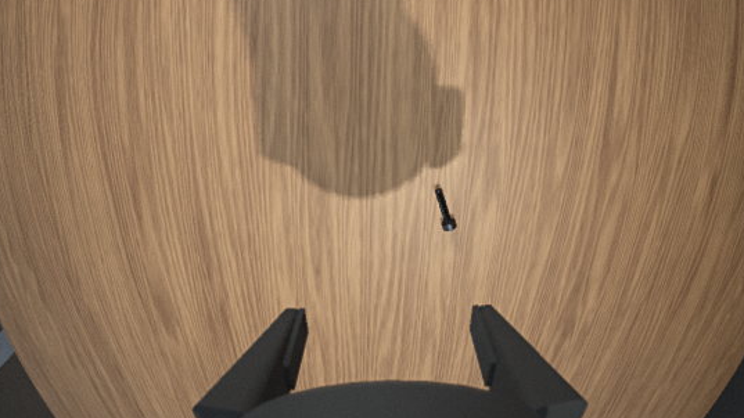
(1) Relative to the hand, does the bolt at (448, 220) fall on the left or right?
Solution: right
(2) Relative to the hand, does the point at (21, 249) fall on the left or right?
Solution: left
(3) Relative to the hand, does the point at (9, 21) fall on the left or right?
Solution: left
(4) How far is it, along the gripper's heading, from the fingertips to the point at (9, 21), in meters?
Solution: Around 0.118 m forward.
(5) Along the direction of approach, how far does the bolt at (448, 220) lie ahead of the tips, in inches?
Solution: Approximately 4.1 in.
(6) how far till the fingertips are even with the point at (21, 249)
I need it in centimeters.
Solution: 11.8 cm along the approach axis.
